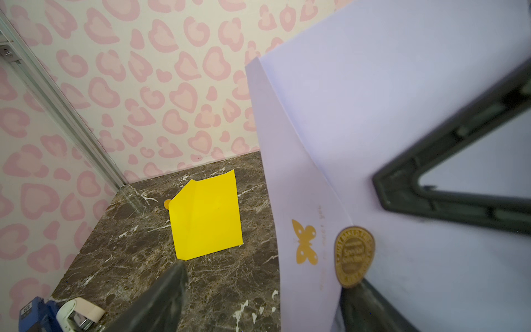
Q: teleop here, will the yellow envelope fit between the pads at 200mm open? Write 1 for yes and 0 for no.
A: 1
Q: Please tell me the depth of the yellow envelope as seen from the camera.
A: 439mm
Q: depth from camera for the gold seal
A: 82mm
